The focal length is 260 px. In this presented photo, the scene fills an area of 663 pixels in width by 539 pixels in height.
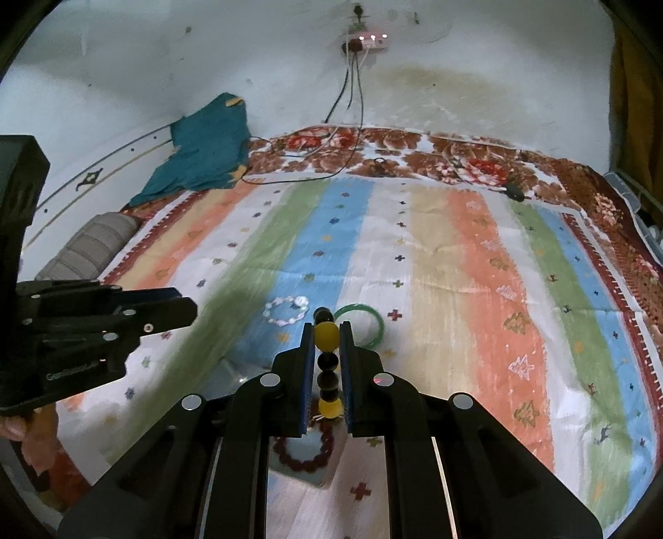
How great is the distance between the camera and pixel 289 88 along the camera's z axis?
2.710 ft

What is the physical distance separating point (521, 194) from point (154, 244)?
103.2 cm

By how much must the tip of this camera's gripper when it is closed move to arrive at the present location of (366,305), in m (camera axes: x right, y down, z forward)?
(0.048, 0.012, 0.224)

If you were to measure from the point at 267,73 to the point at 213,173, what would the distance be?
1.628 feet

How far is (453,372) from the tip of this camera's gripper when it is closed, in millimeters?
214

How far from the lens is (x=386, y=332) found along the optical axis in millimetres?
317

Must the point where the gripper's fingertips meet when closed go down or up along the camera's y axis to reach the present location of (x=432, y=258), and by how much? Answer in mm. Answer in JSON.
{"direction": "up", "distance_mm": 58}

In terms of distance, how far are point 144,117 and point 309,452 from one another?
1.352 metres

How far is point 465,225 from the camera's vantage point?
0.483 meters

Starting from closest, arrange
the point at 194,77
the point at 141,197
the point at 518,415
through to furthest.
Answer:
the point at 518,415
the point at 141,197
the point at 194,77

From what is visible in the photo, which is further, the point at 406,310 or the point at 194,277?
the point at 194,277

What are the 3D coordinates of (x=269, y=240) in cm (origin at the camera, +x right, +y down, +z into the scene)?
(-12.3, -6.0, 49.6)

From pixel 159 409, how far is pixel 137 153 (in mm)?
1099

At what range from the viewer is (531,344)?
0.266 meters

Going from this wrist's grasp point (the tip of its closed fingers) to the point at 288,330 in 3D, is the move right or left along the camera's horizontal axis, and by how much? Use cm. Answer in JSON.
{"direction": "left", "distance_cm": 5.9}

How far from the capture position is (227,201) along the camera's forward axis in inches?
25.93

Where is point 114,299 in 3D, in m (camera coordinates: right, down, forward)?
(-0.131, 0.017, 0.112)

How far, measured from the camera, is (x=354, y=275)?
400 mm

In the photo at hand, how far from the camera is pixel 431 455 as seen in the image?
0.156 feet

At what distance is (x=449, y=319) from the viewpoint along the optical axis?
31.7cm

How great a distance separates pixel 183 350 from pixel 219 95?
3.727ft

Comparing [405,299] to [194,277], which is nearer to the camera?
[405,299]

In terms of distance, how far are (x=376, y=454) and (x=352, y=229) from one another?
0.401 meters

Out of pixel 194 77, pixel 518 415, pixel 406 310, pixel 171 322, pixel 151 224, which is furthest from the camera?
pixel 194 77

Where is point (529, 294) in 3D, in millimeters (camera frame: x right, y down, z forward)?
(332, 40, 330)

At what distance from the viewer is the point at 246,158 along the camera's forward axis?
0.865m

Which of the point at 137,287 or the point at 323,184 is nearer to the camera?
the point at 137,287
